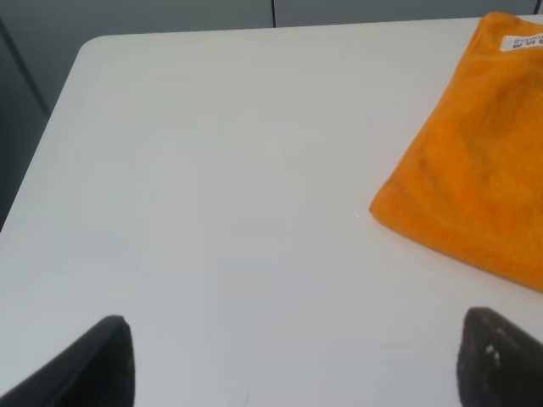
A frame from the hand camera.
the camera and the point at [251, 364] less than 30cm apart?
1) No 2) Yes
1
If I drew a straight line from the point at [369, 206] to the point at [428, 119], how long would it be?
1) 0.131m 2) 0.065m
1
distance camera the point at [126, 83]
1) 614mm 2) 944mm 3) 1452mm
1
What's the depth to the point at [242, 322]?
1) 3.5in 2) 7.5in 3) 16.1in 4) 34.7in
3
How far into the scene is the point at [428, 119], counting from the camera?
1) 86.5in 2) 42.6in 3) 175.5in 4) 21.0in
4
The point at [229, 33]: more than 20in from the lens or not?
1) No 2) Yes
2
